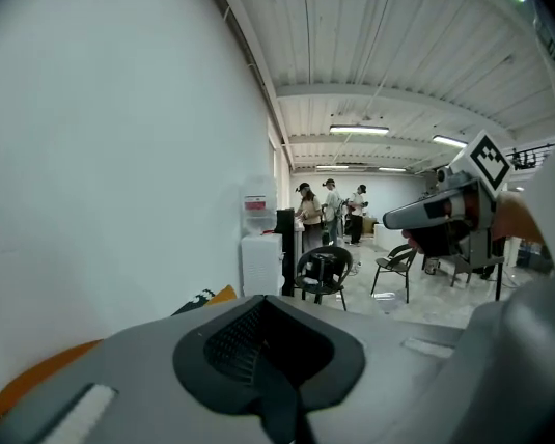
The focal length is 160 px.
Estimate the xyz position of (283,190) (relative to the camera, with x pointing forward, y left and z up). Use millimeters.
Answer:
(4302, -176, 883)

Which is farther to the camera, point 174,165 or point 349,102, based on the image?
point 349,102

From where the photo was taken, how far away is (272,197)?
117.9cm

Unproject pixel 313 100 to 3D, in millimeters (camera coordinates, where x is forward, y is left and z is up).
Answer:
(2293, -658, 2113)

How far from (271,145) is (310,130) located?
41.55 inches

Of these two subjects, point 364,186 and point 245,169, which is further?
point 364,186

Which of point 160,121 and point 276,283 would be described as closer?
point 160,121

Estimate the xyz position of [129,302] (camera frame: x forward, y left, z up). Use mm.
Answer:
(342, 468, -260)

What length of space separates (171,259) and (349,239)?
4.753 metres

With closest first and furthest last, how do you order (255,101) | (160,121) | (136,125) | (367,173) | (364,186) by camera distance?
1. (136,125)
2. (160,121)
3. (255,101)
4. (364,186)
5. (367,173)

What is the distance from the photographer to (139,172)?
0.407 meters

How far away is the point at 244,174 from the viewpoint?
4.478 feet

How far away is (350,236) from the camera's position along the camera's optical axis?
4.475m

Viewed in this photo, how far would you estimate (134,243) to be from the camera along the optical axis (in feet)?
1.288

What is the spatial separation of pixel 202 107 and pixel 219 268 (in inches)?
38.48

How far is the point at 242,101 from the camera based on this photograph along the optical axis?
1.273 metres

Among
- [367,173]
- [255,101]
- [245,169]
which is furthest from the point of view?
[367,173]

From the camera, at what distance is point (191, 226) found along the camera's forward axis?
0.688m

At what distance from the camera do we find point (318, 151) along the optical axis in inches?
173.06

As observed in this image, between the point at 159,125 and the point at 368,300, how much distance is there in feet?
7.961

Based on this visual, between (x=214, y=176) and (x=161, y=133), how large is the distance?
0.423 m

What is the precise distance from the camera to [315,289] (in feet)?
4.079

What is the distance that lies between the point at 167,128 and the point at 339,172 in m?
4.954
